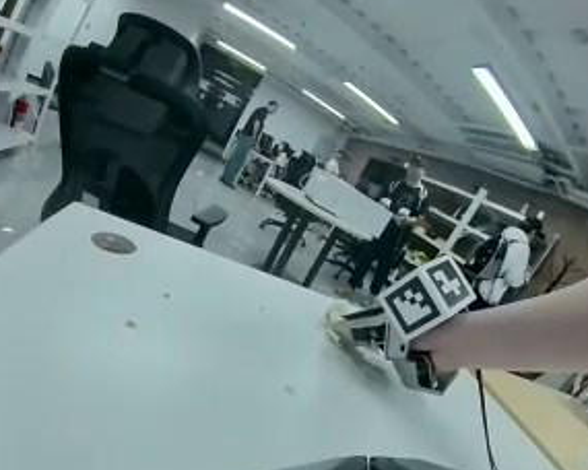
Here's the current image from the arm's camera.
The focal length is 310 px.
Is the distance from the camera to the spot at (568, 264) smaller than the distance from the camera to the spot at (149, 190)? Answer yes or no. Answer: no
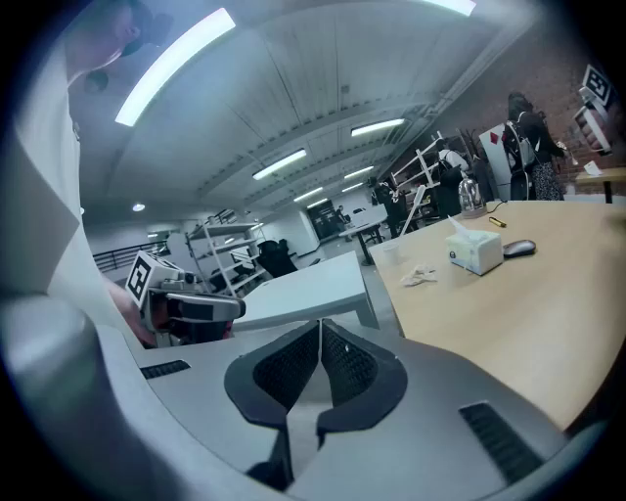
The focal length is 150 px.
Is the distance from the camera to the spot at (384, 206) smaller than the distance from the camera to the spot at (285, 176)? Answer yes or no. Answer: yes
